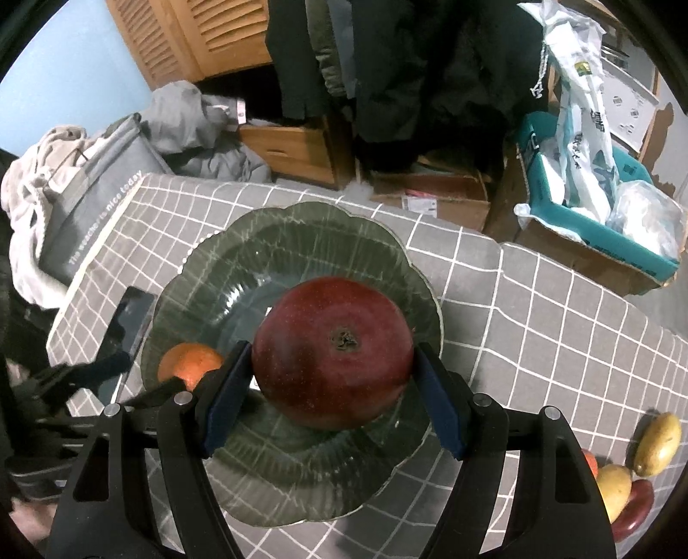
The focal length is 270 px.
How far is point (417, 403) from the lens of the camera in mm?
155

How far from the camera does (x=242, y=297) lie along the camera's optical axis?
0.245 meters

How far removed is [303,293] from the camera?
0.103 metres

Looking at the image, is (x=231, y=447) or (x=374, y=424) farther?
(x=231, y=447)

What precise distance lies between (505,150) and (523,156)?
124mm

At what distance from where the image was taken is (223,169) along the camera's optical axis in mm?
691

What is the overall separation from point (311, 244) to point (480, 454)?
0.698 feet

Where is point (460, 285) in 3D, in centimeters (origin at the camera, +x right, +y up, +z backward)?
(10.0, -0.5, -19.1)

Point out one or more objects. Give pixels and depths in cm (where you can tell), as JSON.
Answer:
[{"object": "orange", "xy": [191, 363], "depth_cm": 17.1}, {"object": "teal box", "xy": [594, 228]}, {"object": "dark red apple", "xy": [330, 350], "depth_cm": 8.8}, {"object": "dark green scalloped glass plate", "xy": [301, 241]}]

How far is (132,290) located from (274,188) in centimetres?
23.5

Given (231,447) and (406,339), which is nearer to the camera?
(406,339)

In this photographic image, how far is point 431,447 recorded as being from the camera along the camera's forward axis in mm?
138

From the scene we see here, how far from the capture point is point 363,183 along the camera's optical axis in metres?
0.779

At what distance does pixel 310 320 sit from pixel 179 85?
812mm

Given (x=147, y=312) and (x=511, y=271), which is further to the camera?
(x=147, y=312)

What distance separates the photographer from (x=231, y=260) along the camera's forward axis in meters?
0.266

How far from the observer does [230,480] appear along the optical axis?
165mm

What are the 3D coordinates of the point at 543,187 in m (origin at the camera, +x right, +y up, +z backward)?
(0.282, 0.122, -0.257)
